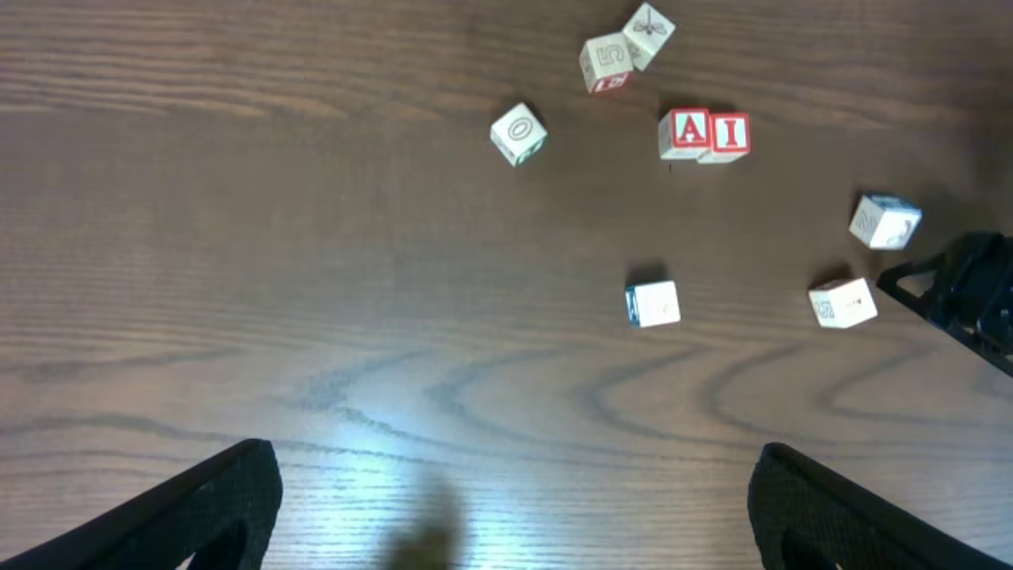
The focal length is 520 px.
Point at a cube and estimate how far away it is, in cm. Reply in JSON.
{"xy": [607, 64], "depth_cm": 38.0}
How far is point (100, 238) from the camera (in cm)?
38.6
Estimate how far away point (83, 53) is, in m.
0.389
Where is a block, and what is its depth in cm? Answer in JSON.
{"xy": [884, 222], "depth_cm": 39.3}
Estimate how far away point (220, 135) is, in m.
0.393
